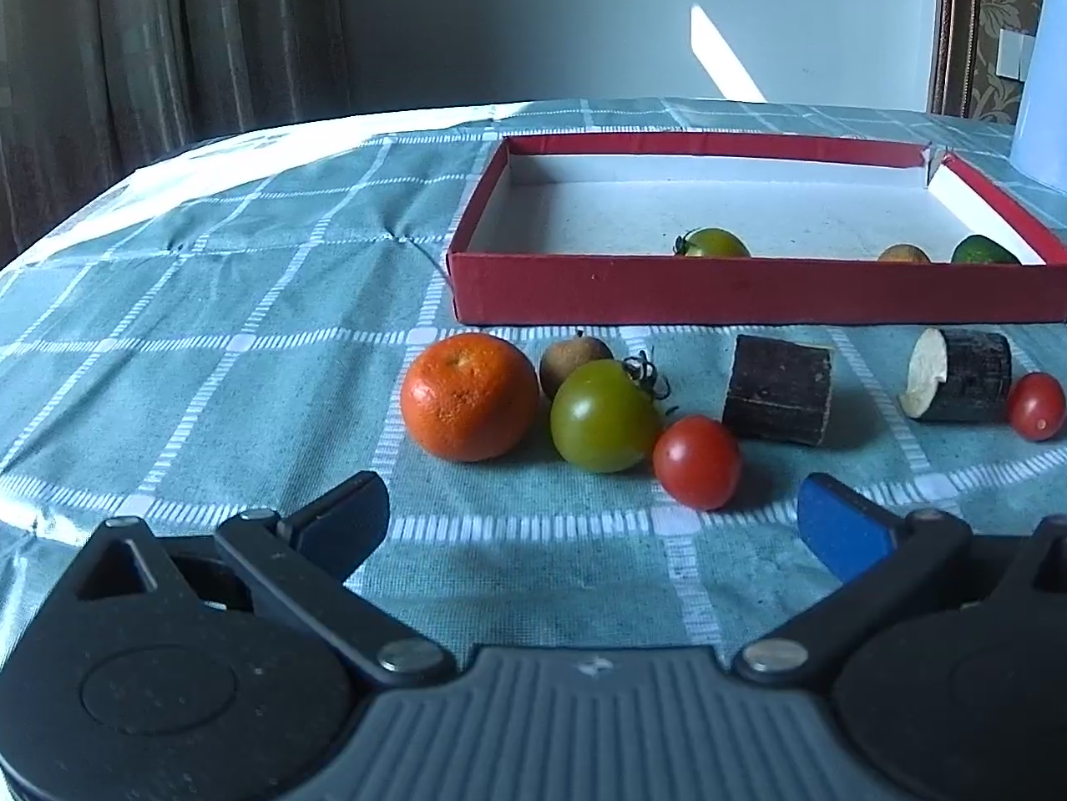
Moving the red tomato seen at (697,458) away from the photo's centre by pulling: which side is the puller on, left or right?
right
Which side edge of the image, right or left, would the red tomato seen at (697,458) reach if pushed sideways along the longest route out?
left
